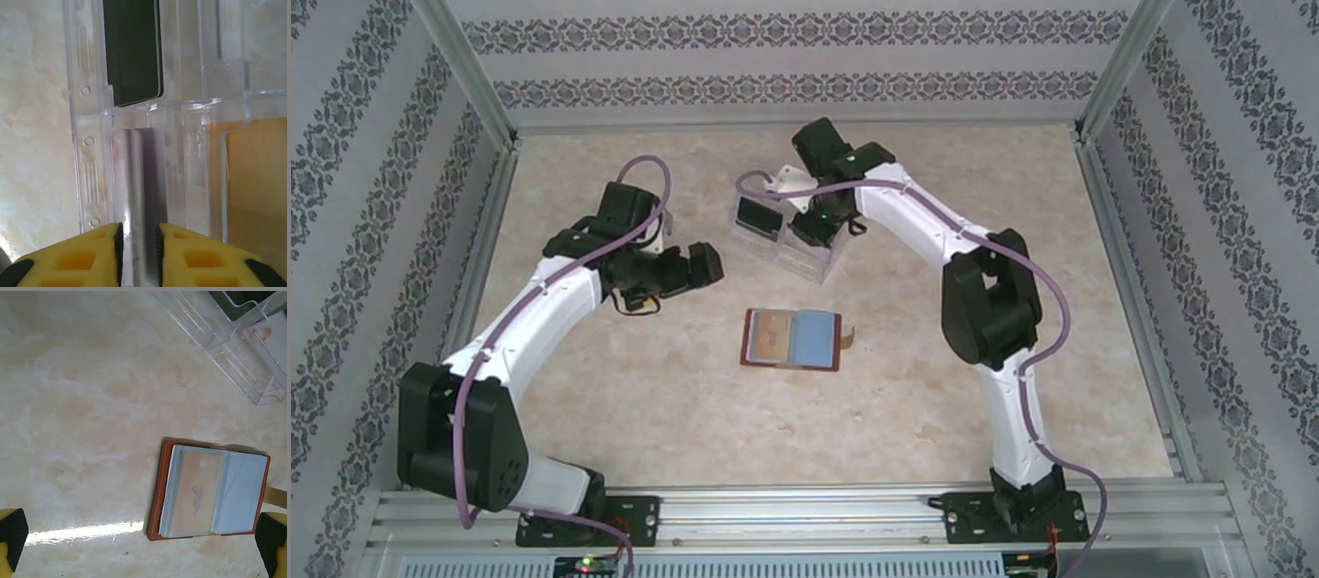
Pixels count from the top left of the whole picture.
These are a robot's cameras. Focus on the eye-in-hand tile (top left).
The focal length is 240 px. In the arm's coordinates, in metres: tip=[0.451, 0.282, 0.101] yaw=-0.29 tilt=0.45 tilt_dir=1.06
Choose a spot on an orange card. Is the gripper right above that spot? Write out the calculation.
Orange card: pixel (255, 191)
Going straight down, the gripper lands at: (134, 215)
Offset right in the picture ~ 0.047 m
Offset up in the picture ~ 0.017 m
Picture right, in the arm's axes = (cos(yaw), sin(yaw)) = (cos(-0.29), sin(-0.29)) = (0.958, -0.286)
Picture up, in the arm's axes = (-sin(yaw), cos(yaw)) = (0.286, 0.958)
Move = offset right * picture right + offset up * picture up = 0.047 * (0.958, -0.286) + 0.017 * (0.286, 0.958) = (0.050, 0.003) m
New position = tip + move = (0.451, 0.282) + (0.050, 0.003) = (0.501, 0.285) m
Length of the move = sqrt(0.050**2 + 0.003**2) = 0.050 m
Lined up (within 0.02 m)? 0.050 >= 0.02, so no
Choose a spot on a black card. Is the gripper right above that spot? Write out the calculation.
Black card: pixel (132, 51)
Going straight down, the gripper lands at: (134, 215)
Offset right in the picture ~ -0.001 m
Offset up in the picture ~ 0.083 m
Picture right, in the arm's axes = (cos(yaw), sin(yaw)) = (cos(-0.29), sin(-0.29)) = (0.958, -0.286)
Picture up, in the arm's axes = (-sin(yaw), cos(yaw)) = (0.286, 0.958)
Move = offset right * picture right + offset up * picture up = -0.001 * (0.958, -0.286) + 0.083 * (0.286, 0.958) = (0.023, 0.080) m
New position = tip + move = (0.451, 0.282) + (0.023, 0.080) = (0.474, 0.362) m
Length of the move = sqrt(0.023**2 + 0.080**2) = 0.083 m
Lined up (within 0.02 m)? 0.083 >= 0.02, so no
